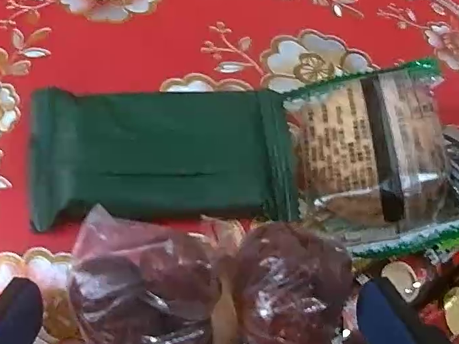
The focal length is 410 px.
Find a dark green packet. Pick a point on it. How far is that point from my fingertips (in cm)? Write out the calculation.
Where the fingertips would meet: pixel (196, 272), depth ≈ 13.1 cm
Dark green packet: pixel (139, 155), depth ≈ 13.5 cm
Forward = object depth - fingertip depth = 13.5 - 13.1 = 0.4 cm
Right of the fingertips ≈ -1.9 cm
Down from the fingertips ≈ -3.8 cm
Total distance = sqrt(forward^2 + right^2 + down^2) = sqrt(0.4^2 + (-1.9)^2 + (-3.8)^2) = 4.3 cm
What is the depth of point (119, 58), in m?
0.163
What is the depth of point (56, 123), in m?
0.137
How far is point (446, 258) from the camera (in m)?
0.136
